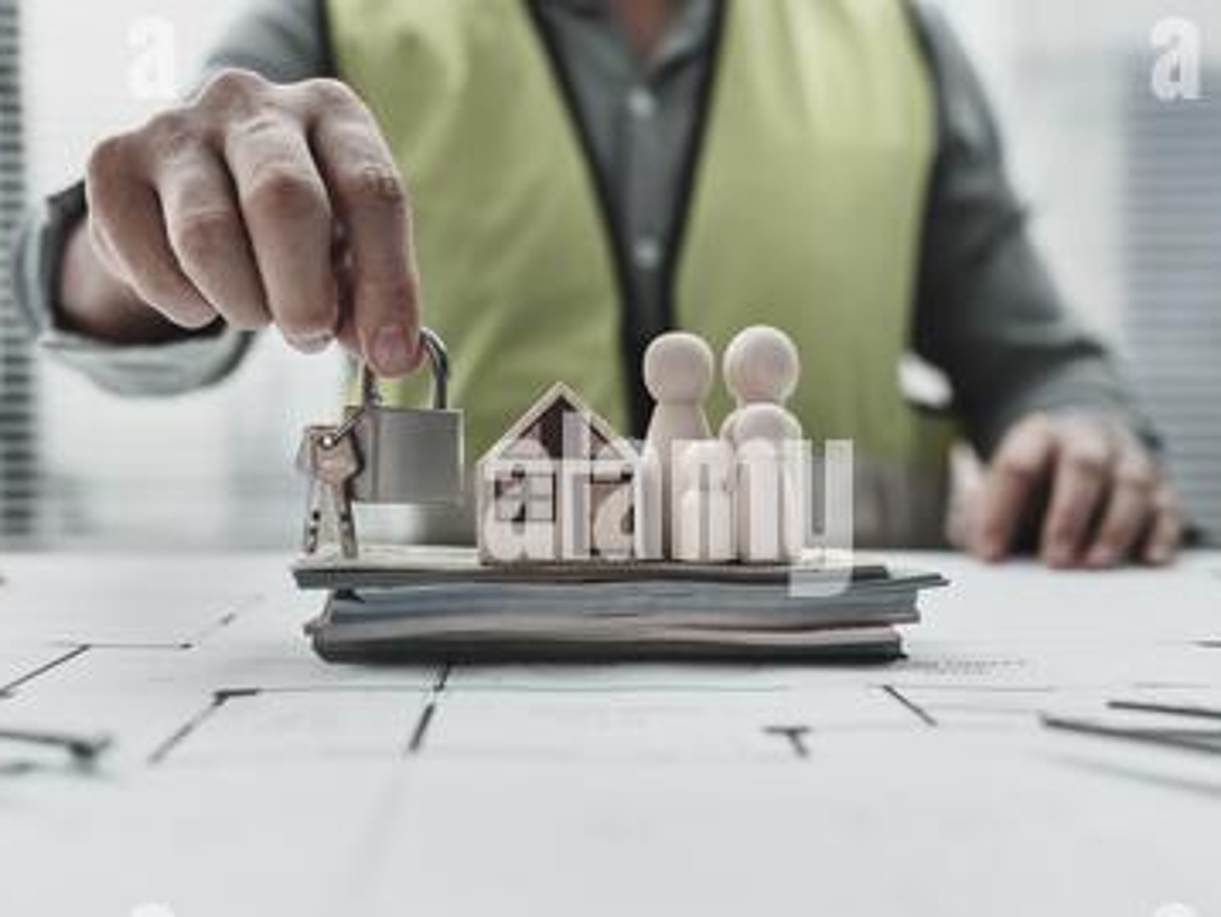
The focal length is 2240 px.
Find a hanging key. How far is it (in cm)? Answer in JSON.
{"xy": [329, 485], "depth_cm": 59.9}
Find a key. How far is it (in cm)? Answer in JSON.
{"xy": [335, 485], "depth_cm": 59.8}
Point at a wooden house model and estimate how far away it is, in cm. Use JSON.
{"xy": [561, 489], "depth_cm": 59.4}
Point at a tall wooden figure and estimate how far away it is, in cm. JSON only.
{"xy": [673, 421], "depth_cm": 61.6}
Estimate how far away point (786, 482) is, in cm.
60.3
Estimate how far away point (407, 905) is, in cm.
40.6
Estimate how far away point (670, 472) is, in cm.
60.9
